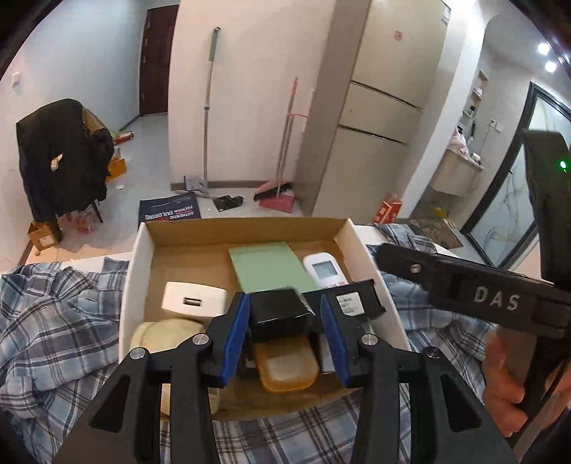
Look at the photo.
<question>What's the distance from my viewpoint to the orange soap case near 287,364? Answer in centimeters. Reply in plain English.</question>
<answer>Depth: 14.1 cm.</answer>
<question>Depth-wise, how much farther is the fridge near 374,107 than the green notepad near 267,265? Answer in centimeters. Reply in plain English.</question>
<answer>The fridge near 374,107 is farther by 68.3 cm.</answer>
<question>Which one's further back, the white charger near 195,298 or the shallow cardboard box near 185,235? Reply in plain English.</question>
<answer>The shallow cardboard box is more distant.</answer>
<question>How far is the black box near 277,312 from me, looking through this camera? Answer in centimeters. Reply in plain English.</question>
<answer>About 12.5 cm from the camera.</answer>
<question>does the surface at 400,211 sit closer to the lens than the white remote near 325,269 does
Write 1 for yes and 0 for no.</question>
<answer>0</answer>
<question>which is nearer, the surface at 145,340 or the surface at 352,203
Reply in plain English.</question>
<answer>The surface at 145,340, I think.</answer>
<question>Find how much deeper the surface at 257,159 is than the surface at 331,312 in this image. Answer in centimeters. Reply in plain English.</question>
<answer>Depth difference is 140.4 cm.</answer>
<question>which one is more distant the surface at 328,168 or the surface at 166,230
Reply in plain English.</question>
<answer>My answer is the surface at 328,168.</answer>
